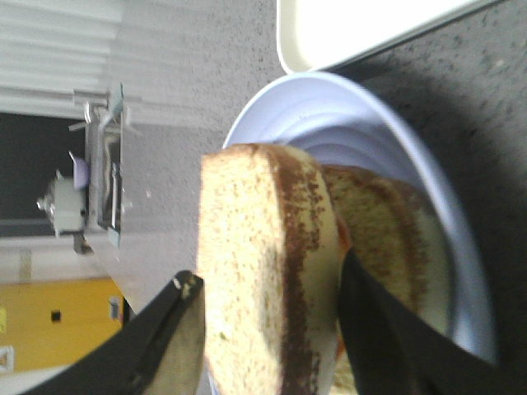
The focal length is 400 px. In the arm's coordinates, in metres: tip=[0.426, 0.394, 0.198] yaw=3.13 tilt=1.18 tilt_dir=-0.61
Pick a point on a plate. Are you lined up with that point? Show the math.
Plate: pixel (319, 113)
Going straight down, the gripper lands at: (278, 298)
Error right in the image ≈ -0.051 m, ignoring height (the point only appears right of the landing spot because of the viewpoint)
Error up in the image ≈ 0.082 m
Image right, in the arm's axes = (cos(yaw), sin(yaw)) = (cos(3.13), sin(3.13)) = (-1.000, 0.012)
Image up, in the arm's axes = (-sin(yaw), cos(yaw)) = (-0.012, -1.000)
Move = error right * image right + error up * image up = -0.051 * (-1.000, 0.012) + 0.082 * (-0.012, -1.000) = (0.050, -0.083) m
Goal = tip + move = (0.426, 0.394) + (0.050, -0.083) = (0.476, 0.311) m
Length of the move = sqrt(0.050^2 + (-0.083)^2) = 0.097 m
Lined up (within 0.02 m)? 0.097 >= 0.02, so no
